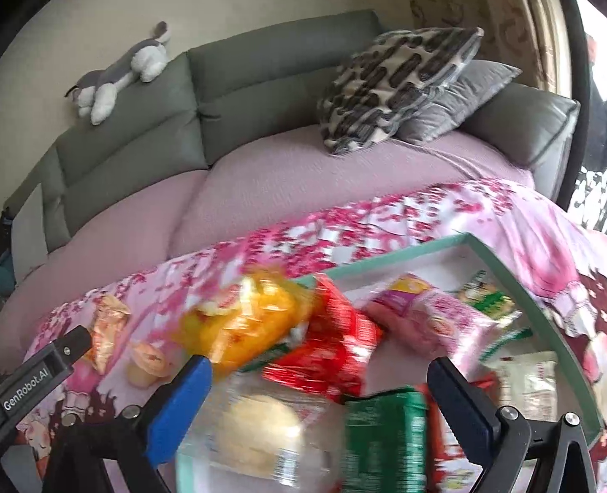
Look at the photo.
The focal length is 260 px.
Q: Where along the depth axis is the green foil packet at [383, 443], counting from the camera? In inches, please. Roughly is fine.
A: approximately 4 inches
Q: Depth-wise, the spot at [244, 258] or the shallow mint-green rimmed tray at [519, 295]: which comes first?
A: the shallow mint-green rimmed tray at [519, 295]
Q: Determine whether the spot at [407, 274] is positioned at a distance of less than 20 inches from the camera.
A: yes
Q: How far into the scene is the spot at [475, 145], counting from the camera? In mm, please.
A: approximately 449 millimetres
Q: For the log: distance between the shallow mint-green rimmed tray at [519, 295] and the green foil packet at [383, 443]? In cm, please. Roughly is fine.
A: approximately 17 centimetres
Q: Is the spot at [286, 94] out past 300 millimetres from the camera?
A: yes
